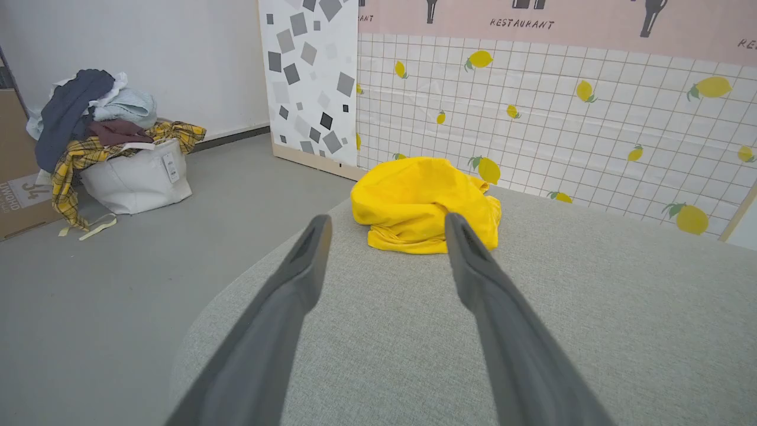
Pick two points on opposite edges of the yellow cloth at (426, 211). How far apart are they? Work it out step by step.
Physical span ≈ 12.3 cm
Edges: (426, 158), (426, 253)
Apparent span = 253 − 158 = 95 px
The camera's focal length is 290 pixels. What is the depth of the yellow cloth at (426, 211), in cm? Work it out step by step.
Distance from the camera = focal length × physical span ÷ apparent span = 290 × 12.3 ÷ 95 = 37.5 cm
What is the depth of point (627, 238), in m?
0.391
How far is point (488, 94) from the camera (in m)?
0.942
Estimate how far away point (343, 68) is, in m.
1.162
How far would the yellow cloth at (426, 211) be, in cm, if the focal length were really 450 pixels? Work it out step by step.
Distance from the camera = focal length × physical span ÷ apparent span = 450 × 12.3 ÷ 95 = 58.3 cm
